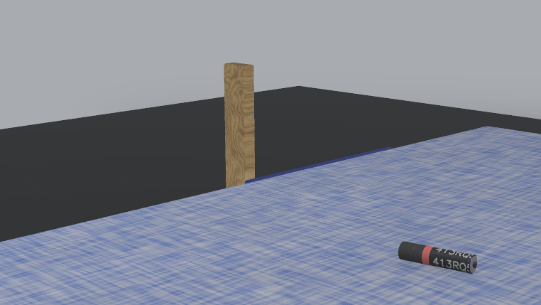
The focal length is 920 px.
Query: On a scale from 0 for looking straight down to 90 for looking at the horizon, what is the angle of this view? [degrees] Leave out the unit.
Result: 78
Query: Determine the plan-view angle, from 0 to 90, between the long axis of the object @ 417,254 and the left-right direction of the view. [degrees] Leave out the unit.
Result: 36
